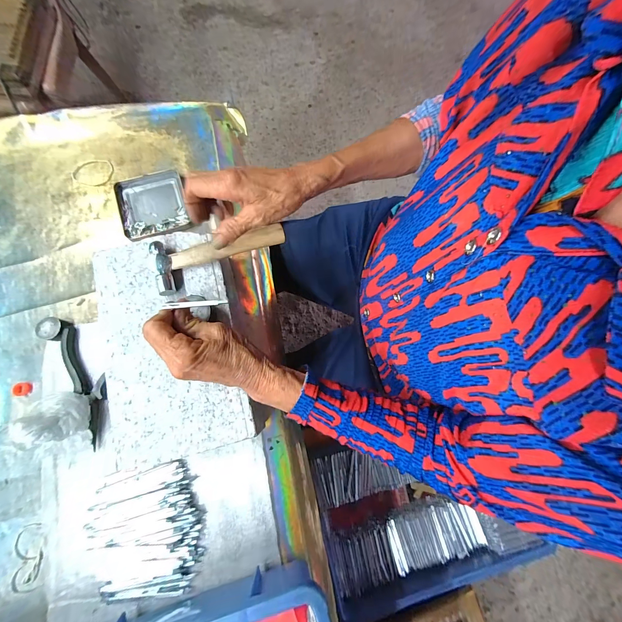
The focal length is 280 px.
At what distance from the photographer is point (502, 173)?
177 mm

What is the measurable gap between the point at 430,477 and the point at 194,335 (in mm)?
252

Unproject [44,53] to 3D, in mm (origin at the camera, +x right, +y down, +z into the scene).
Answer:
(-676, -652, 705)

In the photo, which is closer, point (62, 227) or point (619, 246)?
point (619, 246)

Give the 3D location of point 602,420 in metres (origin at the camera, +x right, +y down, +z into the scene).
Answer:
(0.140, 0.053, 0.133)

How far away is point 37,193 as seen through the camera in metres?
0.431

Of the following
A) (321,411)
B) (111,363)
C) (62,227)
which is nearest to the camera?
(321,411)

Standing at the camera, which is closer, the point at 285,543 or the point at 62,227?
the point at 285,543

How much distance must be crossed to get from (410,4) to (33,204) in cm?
175.1

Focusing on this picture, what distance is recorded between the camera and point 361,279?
0.427 m

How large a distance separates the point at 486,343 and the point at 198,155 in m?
0.480

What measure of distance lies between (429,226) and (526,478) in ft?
0.659

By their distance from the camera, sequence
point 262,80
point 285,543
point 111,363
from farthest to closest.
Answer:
point 262,80, point 285,543, point 111,363

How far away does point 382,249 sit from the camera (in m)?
0.326

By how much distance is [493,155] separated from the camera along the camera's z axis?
0.620ft

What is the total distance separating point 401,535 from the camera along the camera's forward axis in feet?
1.828

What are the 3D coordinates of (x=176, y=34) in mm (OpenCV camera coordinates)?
(-614, -1260, 1267)

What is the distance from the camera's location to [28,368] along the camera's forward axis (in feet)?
1.211

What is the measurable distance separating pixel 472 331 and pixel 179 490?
0.366 meters

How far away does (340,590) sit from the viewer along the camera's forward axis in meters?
0.519

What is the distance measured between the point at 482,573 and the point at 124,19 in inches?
93.37

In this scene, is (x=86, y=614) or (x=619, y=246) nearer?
(x=619, y=246)

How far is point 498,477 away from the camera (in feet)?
0.636
